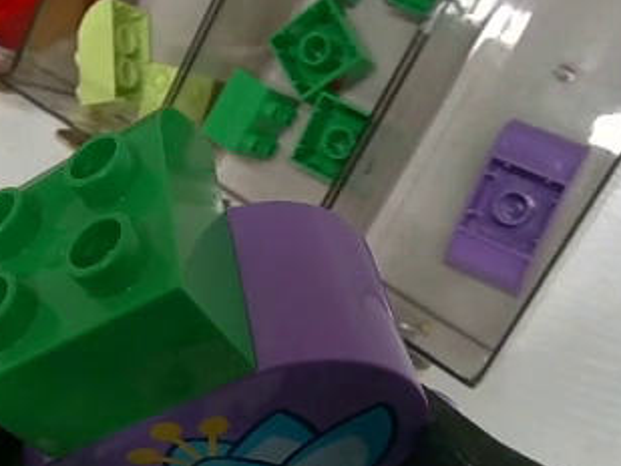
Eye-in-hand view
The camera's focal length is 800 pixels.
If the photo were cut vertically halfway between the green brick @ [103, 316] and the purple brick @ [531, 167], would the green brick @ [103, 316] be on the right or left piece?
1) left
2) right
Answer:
1
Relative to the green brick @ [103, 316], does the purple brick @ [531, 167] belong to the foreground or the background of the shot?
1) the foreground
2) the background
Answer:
2
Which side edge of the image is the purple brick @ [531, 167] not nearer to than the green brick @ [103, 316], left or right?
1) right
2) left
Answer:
2
